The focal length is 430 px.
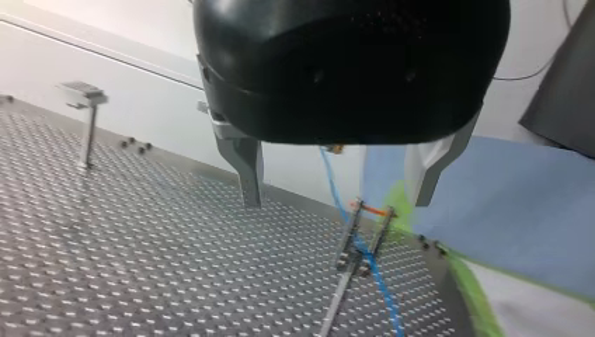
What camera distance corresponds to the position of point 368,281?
55.9 cm

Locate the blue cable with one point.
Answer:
(379, 280)

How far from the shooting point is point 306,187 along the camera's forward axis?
44.43 inches

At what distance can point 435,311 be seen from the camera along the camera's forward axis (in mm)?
547

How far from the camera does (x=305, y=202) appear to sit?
2.413ft

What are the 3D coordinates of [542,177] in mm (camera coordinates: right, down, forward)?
(600, -10, 1071)

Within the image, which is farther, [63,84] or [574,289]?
[574,289]

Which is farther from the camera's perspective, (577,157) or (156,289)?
(577,157)

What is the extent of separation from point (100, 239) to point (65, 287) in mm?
85

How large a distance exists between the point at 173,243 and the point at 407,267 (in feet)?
1.121

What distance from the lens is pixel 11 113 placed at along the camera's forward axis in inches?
26.49

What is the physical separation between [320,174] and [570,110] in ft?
2.376

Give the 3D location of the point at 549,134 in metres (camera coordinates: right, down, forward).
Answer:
(0.711, -0.137, 1.233)

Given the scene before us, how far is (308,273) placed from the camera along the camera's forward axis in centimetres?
53.1

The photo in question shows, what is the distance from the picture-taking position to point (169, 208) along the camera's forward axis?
56.4 cm

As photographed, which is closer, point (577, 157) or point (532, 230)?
point (532, 230)

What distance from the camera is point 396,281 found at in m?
0.584

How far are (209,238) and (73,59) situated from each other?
2.898 ft

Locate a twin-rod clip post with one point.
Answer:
(359, 235)
